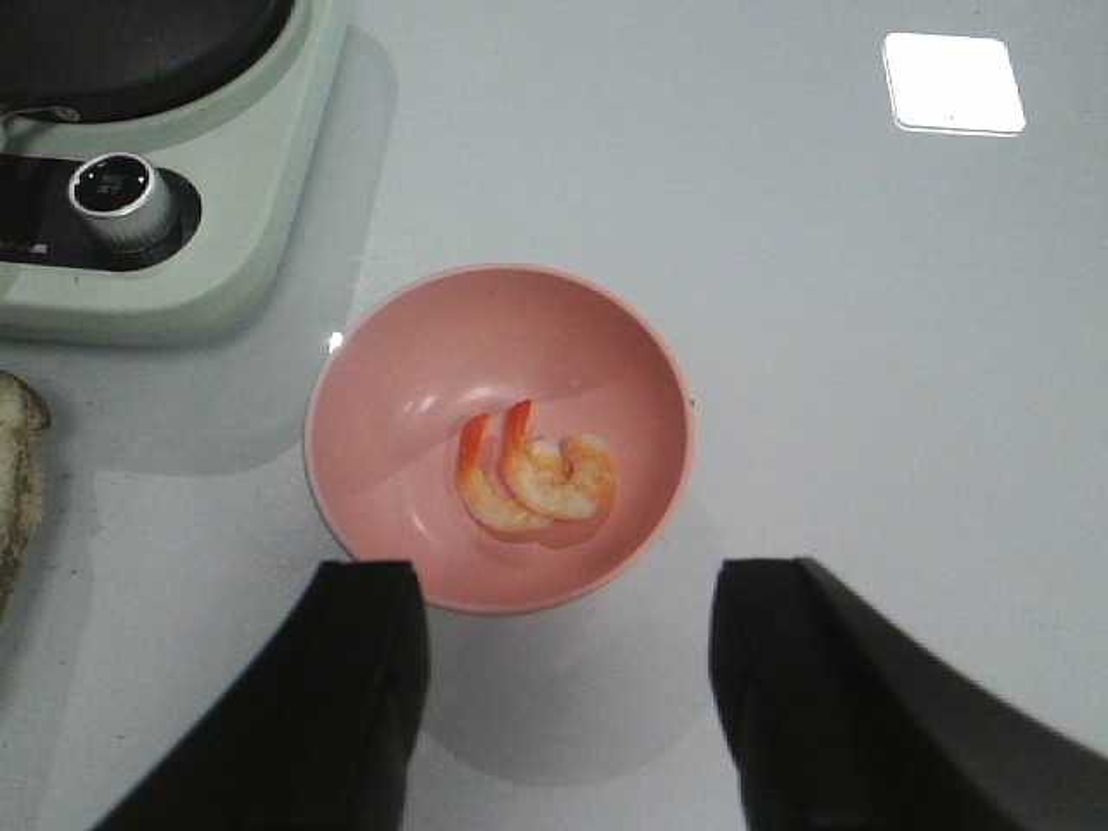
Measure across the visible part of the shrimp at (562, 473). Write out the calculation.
Actual size ≈ 4.9 cm
Edge pixels: (504, 441), (612, 500)
Size in pixels = √((612 - 504)² + (500 - 441)²) = 123 px
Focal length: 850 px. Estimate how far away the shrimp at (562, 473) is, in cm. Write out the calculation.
Depth = focal length × actual size / size in pixels = 850 × 4.9 / 123 = 33.9 cm
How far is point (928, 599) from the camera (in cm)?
33.2
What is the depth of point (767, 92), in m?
0.457
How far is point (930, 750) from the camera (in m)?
0.072
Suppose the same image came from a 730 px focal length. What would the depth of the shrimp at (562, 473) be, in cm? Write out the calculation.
Depth = focal length × actual size / size in pixels = 730 × 4.9 / 123 = 29.1 cm
